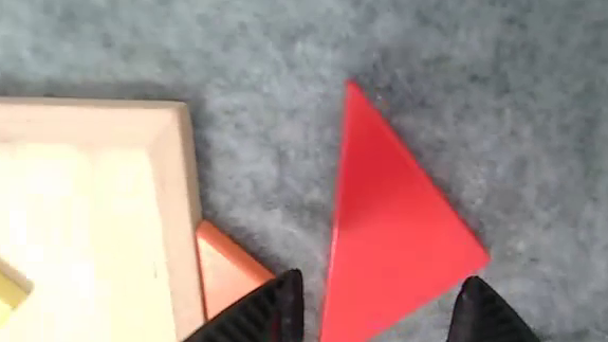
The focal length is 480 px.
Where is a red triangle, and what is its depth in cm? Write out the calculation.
Location: (402, 247)
Endpoints: (334, 224), (476, 239)
Apparent size = √((476 - 334)² + (239 - 224)²) = 143 px
Actual size ≈ 4.4 cm
Distance from the camera = focal length · actual size / apparent size = 480 · 4.4 / 143 = 14.8 cm
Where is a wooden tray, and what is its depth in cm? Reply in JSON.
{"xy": [96, 211], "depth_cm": 15.1}
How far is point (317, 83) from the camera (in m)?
0.135
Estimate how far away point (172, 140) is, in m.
0.133
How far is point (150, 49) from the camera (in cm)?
13.4
